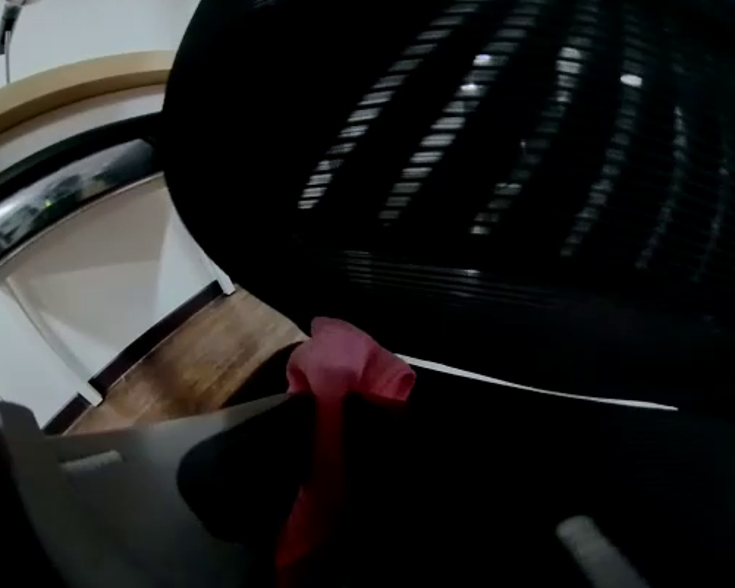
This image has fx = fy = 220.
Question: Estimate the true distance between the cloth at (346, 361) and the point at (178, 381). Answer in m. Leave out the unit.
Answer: 0.982

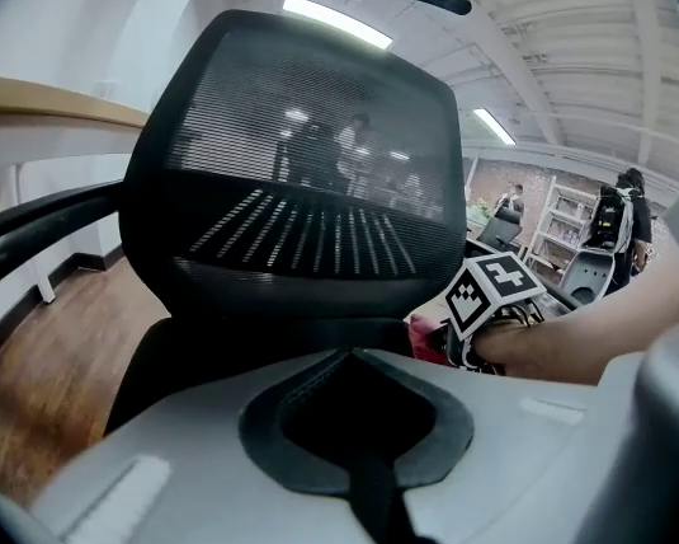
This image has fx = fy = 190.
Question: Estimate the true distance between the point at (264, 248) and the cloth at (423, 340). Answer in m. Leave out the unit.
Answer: 0.300

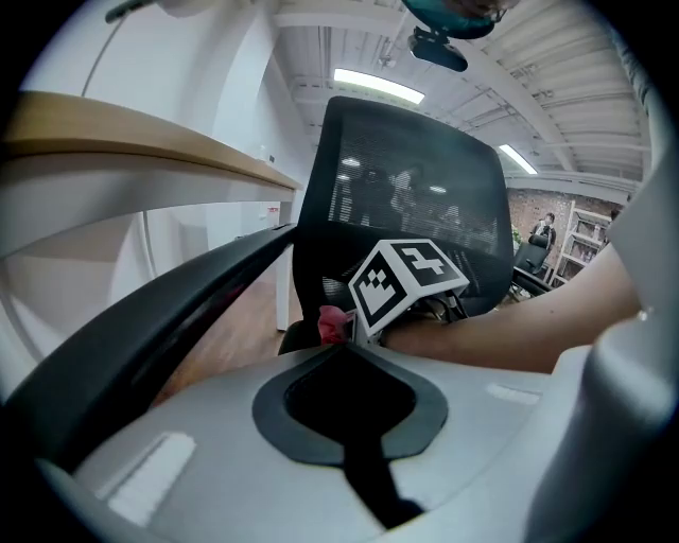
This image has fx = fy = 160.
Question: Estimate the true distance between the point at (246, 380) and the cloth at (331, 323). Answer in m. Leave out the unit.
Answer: 0.221

